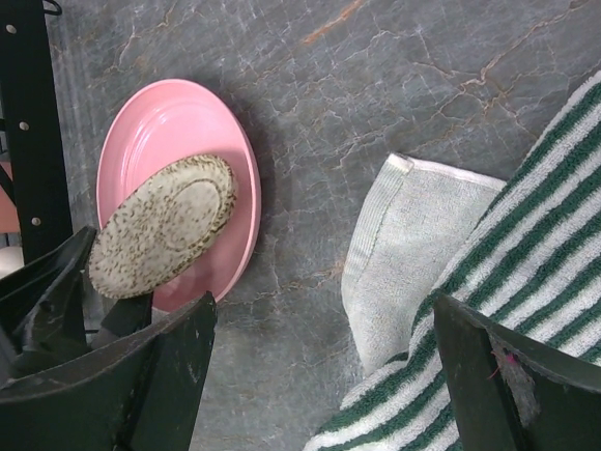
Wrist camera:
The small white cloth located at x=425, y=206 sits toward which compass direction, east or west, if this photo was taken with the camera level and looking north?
east
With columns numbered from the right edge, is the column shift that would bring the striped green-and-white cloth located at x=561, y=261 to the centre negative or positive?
positive
